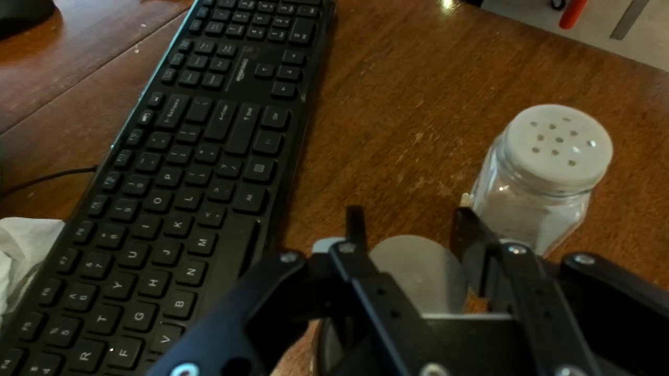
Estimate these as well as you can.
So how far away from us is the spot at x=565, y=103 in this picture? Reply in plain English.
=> That's 30.1 centimeters.
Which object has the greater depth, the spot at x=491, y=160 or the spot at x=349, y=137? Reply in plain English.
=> The farther one is the spot at x=349, y=137.
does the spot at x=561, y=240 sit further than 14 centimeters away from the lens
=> Yes
